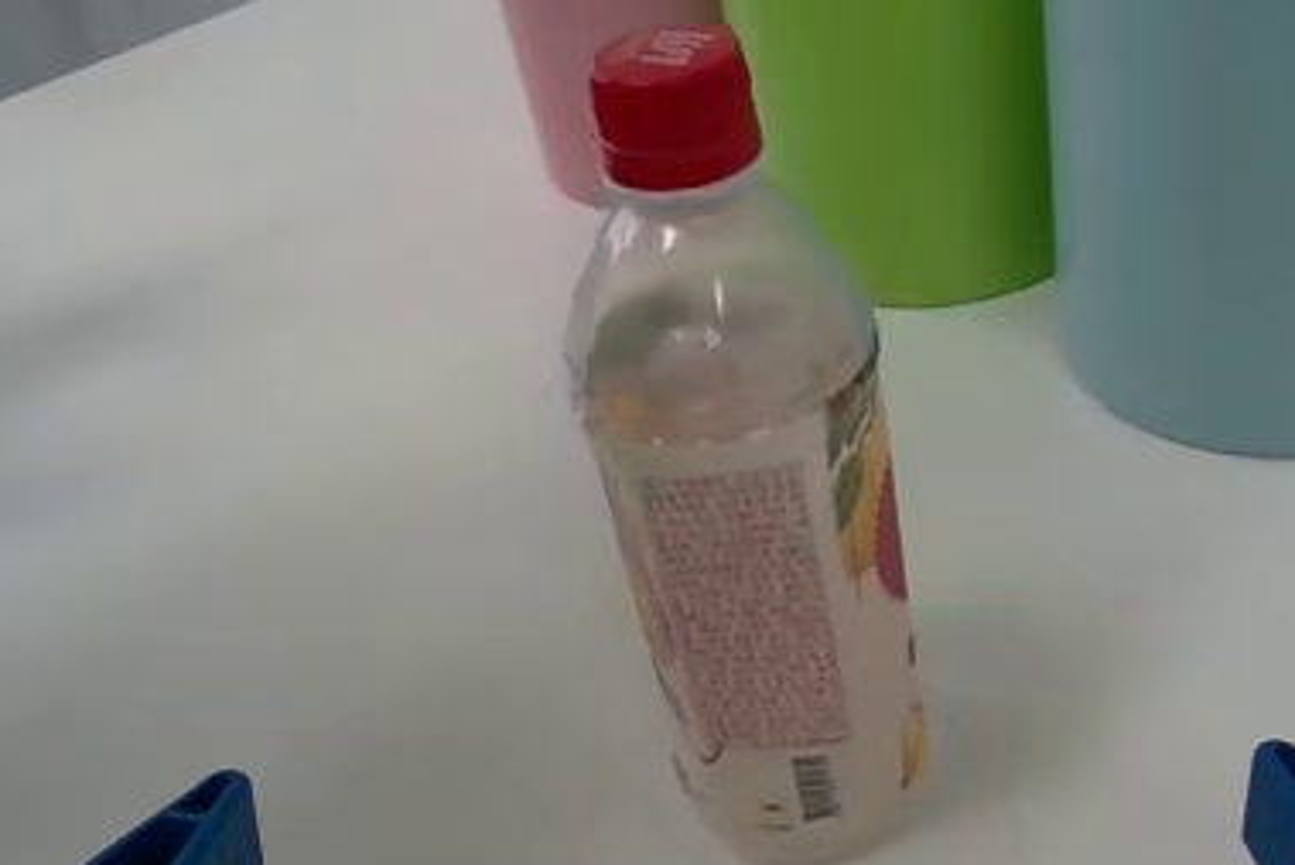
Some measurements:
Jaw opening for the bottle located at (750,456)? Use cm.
~6.2 centimeters

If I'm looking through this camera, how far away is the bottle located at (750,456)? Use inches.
~10.6 inches

